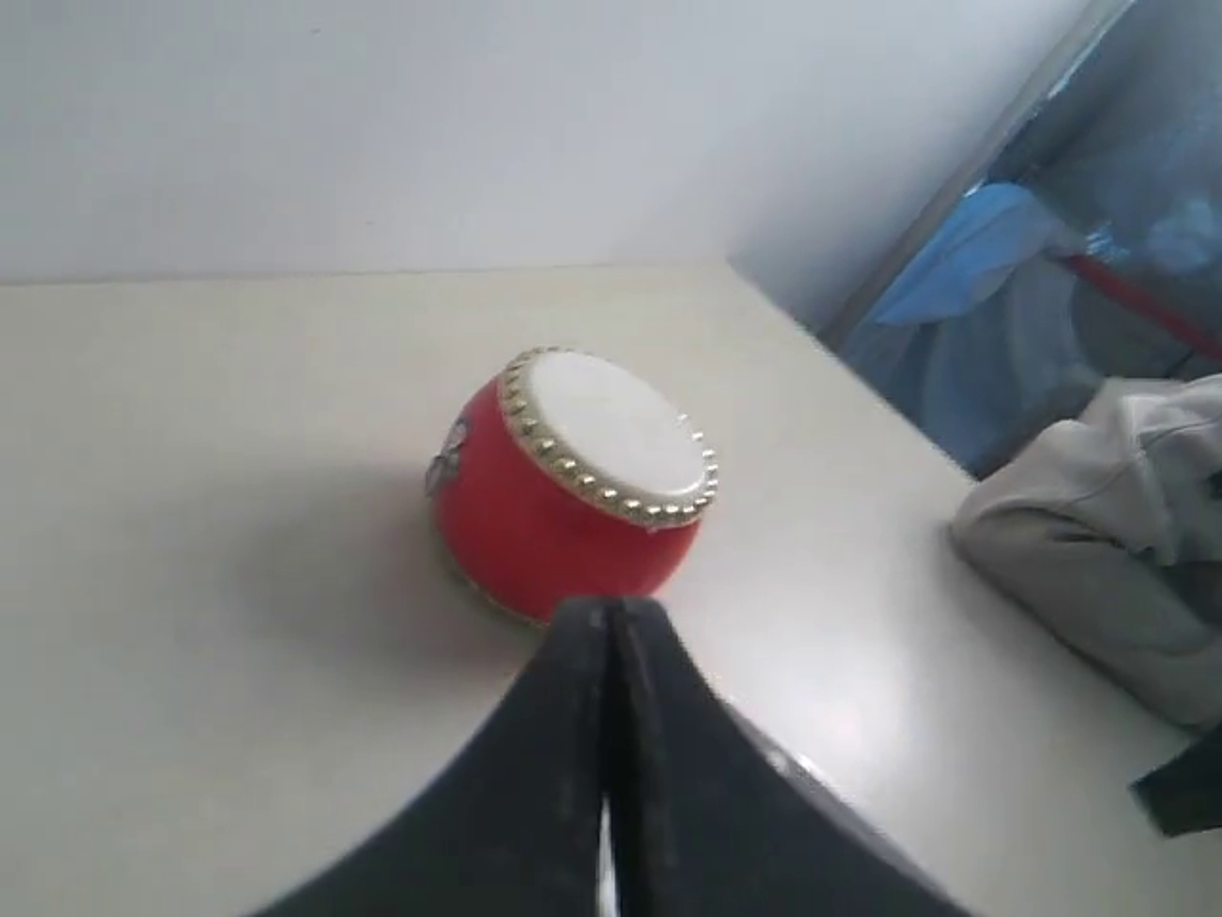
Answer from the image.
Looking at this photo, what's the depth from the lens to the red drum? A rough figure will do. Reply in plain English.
Estimated at 0.4 m.
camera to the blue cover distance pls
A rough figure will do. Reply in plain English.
The blue cover sits about 2.0 m away.
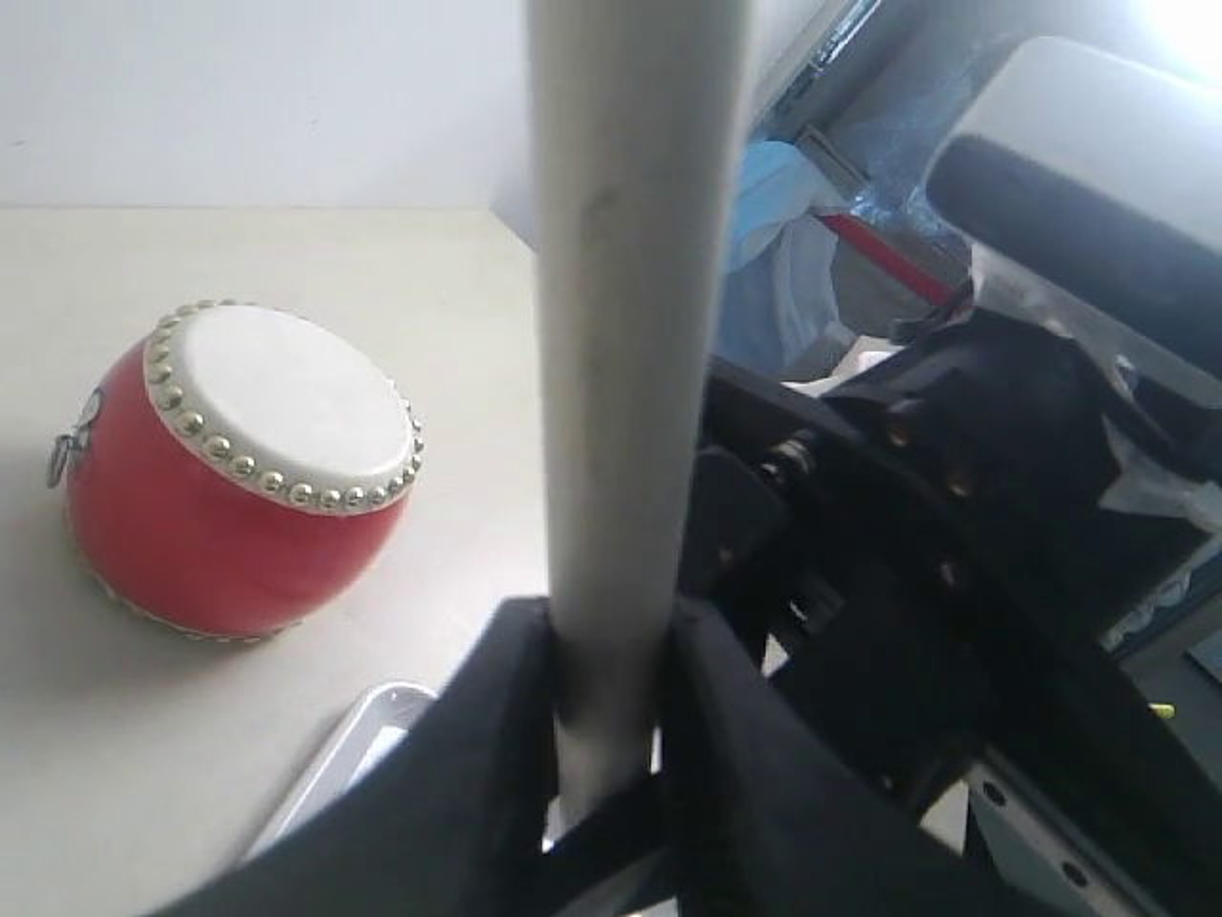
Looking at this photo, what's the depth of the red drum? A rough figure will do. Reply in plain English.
Estimated at 0.4 m.
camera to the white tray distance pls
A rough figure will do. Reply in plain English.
The white tray sits about 0.4 m away.
